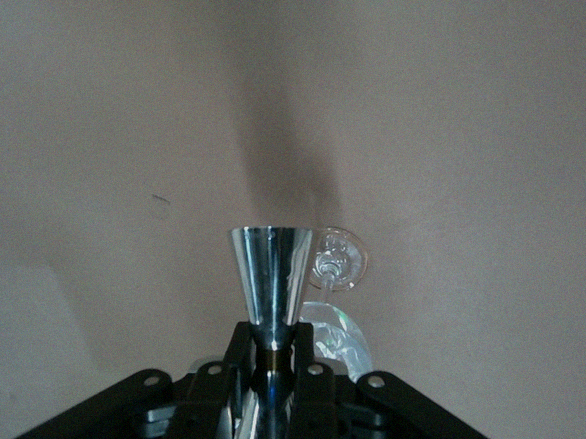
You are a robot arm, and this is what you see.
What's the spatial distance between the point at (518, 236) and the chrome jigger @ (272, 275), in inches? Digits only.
10.1
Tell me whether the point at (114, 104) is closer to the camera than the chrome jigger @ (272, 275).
nope
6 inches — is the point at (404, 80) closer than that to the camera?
nope
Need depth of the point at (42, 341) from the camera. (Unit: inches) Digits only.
18.9
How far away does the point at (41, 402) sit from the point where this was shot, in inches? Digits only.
21.2
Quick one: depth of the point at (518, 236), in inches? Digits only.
11.8
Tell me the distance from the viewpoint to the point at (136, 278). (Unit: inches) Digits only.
15.9
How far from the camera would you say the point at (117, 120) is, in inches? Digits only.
13.0
